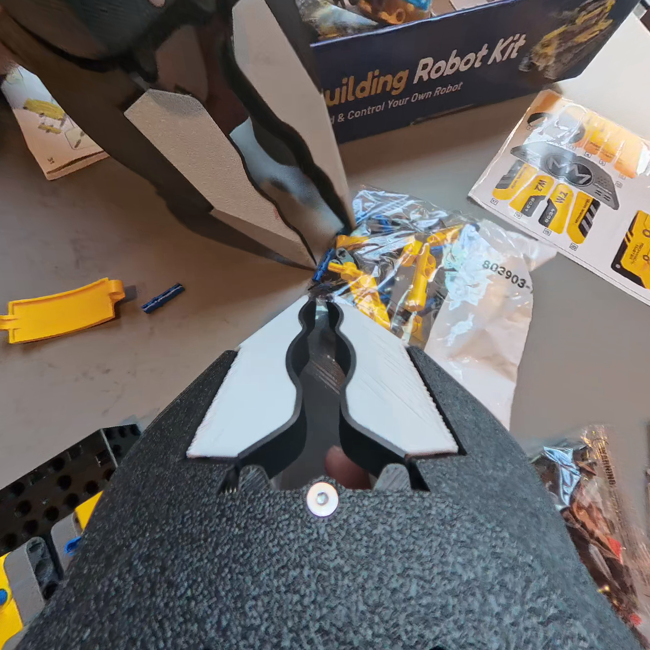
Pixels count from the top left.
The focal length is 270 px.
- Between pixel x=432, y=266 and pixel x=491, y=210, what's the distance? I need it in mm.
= 80
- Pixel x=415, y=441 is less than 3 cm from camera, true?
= No
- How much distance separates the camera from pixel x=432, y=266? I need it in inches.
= 5.7
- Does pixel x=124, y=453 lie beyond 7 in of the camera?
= No
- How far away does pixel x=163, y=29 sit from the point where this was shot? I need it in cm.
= 9.7
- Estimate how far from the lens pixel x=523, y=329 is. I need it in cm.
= 14.1
